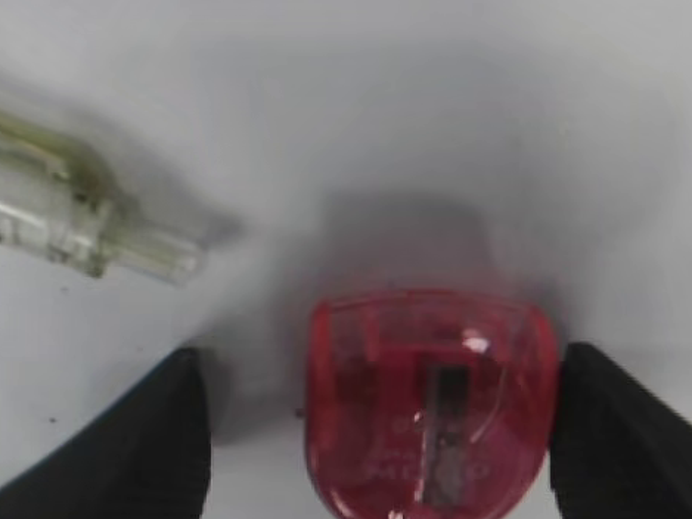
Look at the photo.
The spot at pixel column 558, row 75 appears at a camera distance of 3.9 inches.
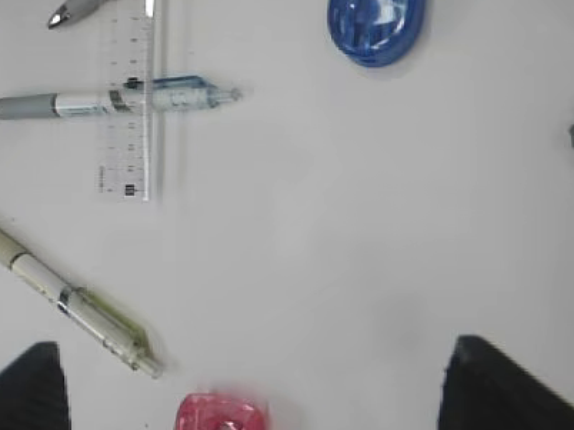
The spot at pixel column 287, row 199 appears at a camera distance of 12.0 inches.
